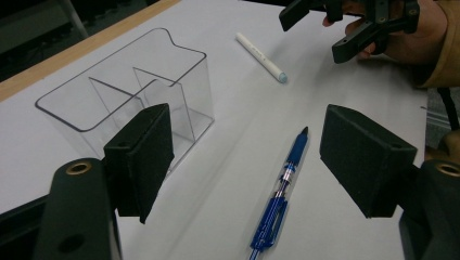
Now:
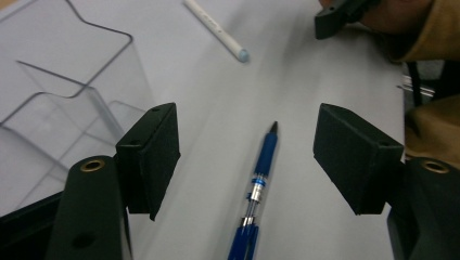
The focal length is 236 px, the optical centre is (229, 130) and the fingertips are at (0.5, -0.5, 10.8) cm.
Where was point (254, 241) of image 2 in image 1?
[283, 211]
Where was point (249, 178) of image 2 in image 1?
[282, 167]
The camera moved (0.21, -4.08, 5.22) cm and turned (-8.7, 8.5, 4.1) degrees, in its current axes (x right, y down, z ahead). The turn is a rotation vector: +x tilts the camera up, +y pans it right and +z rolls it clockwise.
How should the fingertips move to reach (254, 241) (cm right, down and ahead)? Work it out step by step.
In image 1: (283, 211)
Lens distortion: small
Without the rotation = (283, 211) rotated by (8.7, -8.5, -4.1) degrees = (250, 169)
Parallax in y = 169 - 241 = -72 px
Pixels from centre = 169 - 130 = 39 px
Depth = (focal length * move down - pixels from centre * move ahead) / parallax = (236 * (-4.08) - 39 * 5.22) / (-72) = (-962.88 - 203.58) / (-72) = -1166.46 / (-72) = 16.2 cm
Right of the camera = (x - centre x) * depth / focal length = (254 - 229) * 16.2 / 236 = 1.7 cm
Down from the camera = (y - centre y) * depth / focal length = (241 - 130) * 16.2 / 236 = 7.6 cm
From the fingertips = (right, down, depth) - fingertips = (1.7, 7.6, 16.2) - (0.5, -0.5, 10.8) = (1.2, 8.1, 5.4) cm
Between the fingers? no
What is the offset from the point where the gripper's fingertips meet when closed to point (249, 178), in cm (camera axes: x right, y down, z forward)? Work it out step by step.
In image 1: (282, 167)
Lens distortion: small
Without the rotation = (282, 167) rotated by (8.7, -8.5, -4.1) degrees = (247, 128)
Parallax in y = 128 - 178 = -50 px
Pixels from centre = 128 - 130 = -2 px
Depth = (focal length * move down - pixels from centre * move ahead) / parallax = (236 * (-4.08) - (-2) * 5.22) / (-50) = (-962.88 - (-10.44)) / (-50) = -952.44 / (-50) = 19.0 cm
Right of the camera = (x - centre x) * depth / focal length = (249 - 229) * 19.0 / 236 = 1.6 cm
Down from the camera = (y - centre y) * depth / focal length = (178 - 130) * 19.0 / 236 = 3.9 cm
From the fingertips = (right, down, depth) - fingertips = (1.6, 3.9, 19.0) - (0.5, -0.5, 10.8) = (1.1, 4.4, 8.2) cm
Between the fingers? no
